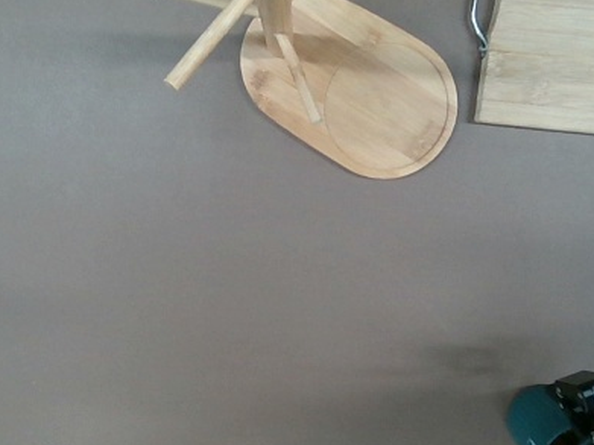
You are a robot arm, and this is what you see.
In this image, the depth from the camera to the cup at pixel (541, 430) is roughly 0.537 m.
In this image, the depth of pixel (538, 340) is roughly 0.610 m.
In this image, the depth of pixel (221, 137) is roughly 0.589 m.
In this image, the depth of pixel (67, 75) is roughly 0.584 m.
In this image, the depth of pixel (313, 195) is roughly 0.595 m.
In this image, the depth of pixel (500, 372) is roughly 0.613 m.
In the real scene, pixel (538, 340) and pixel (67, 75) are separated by 0.548 m, point to point.
